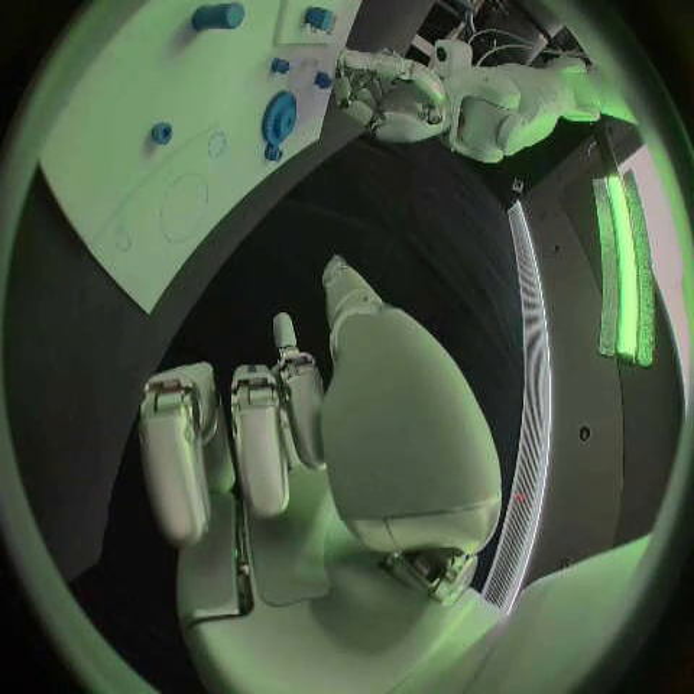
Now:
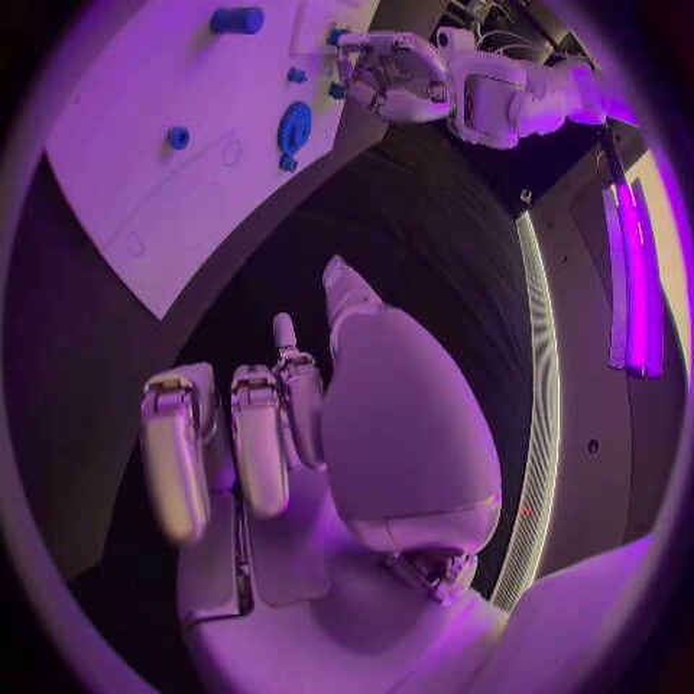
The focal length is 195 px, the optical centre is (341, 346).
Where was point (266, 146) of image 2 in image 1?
[251, 137]
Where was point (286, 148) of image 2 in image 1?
[272, 138]
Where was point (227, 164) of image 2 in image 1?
[212, 156]
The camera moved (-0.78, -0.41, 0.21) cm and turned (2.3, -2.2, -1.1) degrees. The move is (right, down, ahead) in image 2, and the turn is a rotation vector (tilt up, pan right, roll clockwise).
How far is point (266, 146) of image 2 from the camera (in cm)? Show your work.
In image 1: (251, 137)
Lens distortion: too large to triangulate
Depth by eye ≈ 17.9 cm
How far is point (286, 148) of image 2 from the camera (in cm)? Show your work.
In image 1: (272, 138)
Lens distortion: too large to triangulate
Depth by eye ≈ 19.8 cm
